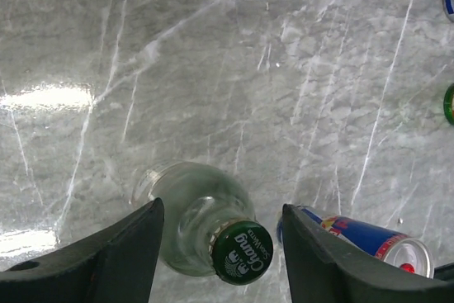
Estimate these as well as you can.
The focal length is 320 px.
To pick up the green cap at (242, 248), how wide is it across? ~2.6 cm.
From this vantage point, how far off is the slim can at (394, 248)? ~21.4 cm.
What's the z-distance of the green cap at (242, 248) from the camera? ~12.9 cm.
